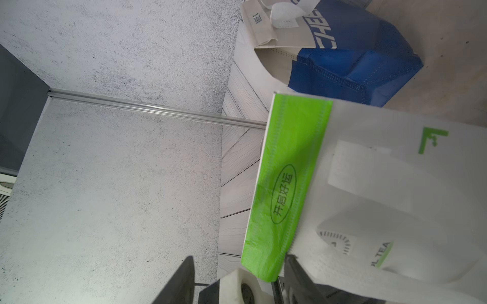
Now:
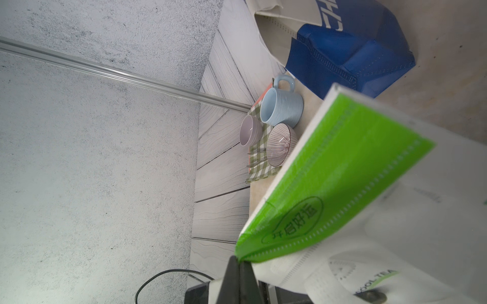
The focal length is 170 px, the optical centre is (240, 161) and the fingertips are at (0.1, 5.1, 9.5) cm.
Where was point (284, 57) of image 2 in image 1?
[286, 78]
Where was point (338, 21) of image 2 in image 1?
[332, 41]
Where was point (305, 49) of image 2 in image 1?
[307, 67]
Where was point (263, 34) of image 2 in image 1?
[264, 63]
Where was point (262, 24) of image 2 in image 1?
[263, 55]
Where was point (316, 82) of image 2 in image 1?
[321, 94]
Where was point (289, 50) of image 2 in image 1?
[290, 71]
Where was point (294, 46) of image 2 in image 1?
[295, 67]
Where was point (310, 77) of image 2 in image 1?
[315, 91]
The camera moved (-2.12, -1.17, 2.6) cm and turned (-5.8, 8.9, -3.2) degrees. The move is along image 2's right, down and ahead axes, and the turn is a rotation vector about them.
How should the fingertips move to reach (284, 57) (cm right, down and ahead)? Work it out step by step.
Same point in image 1: (286, 78)
Lens distortion: small
Corrected for the turn = (286, 78) rotated by (5.8, -8.9, 3.2) degrees = (265, 61)
Parallax in x = 265 − 284 = -19 px
Pixels from centre = 265 − 240 = 25 px
Depth = (focal length × move right − pixels from centre × move ahead) ÷ parallax = (170 × (-2.12) − 25 × 2.6) ÷ (-19) = (-360.4 − 65) ÷ (-19) = -425.4 ÷ (-19) = 22.4 cm
Right of the camera ≈ 5.8 cm
Down from the camera ≈ -12.8 cm
From the fingertips = (right, down, depth) − fingertips = (5.8, -12.8, 22.4) − (0.1, 5.1, 9.5) = (5.7, -17.9, 12.9) cm
Is that point where the fingertips would close? no
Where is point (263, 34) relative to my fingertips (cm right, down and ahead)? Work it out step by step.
Same point in image 1: (264, 63)
Lens distortion: small
Corrected for the turn = (264, 63) rotated by (5.8, -8.9, 3.2) degrees = (244, 41)
Parallax in x = 244 − 263 = -19 px
Pixels from centre = 244 − 240 = 4 px
Depth = (focal length × move right − pixels from centre × move ahead) ÷ parallax = (170 × (-2.12) − 4 × 2.6) ÷ (-19) = (-360.4 − 10.4) ÷ (-19) = -370.8 ÷ (-19) = 19.5 cm
Right of the camera ≈ 2.6 cm
Down from the camera ≈ -13.6 cm
From the fingertips = (right, down, depth) − fingertips = (2.6, -13.6, 19.5) − (0.1, 5.1, 9.5) = (2.5, -18.7, 10.0) cm
Is that point where the fingertips would close? no
